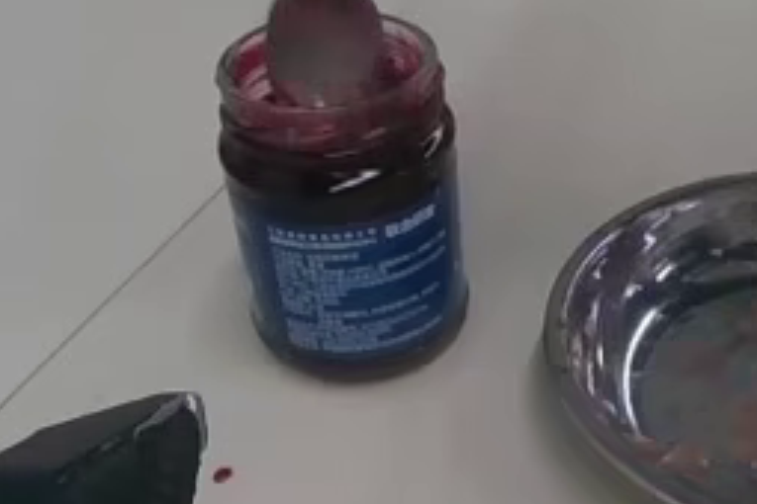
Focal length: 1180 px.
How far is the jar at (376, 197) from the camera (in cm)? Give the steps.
True span ≈ 5.4 cm
Opposite edges: (234, 209), (456, 191)
Apparent span = √((456 − 234)² + (209 − 191)²) = 223 px
Depth = focal length × true span / apparent span = 1180 × 5.4 / 223 = 28.6 cm
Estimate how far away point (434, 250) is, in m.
0.29
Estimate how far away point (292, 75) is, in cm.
27.0
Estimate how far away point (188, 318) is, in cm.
32.7
